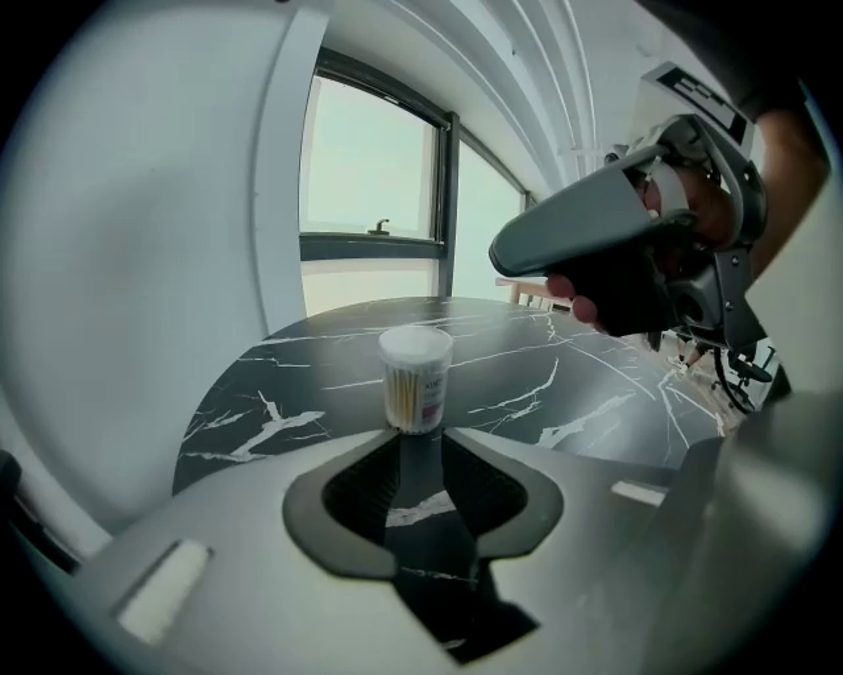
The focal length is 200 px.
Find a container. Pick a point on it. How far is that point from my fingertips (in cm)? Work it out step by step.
Where the fingertips would meet: pixel (432, 423), depth ≈ 11.0 cm
Container: pixel (415, 380), depth ≈ 13.3 cm
Forward = object depth - fingertip depth = 13.3 - 11.0 = 2.3 cm
Right of the fingertips ≈ -1.1 cm
Down from the fingertips ≈ -2.1 cm
Straight-line distance = √(forward² + right² + down²) = √(2.3² + (-1.1)² + (-2.1)²) = 3.3 cm
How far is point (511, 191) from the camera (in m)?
1.78
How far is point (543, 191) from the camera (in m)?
1.90
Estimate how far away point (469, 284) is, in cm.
154.8
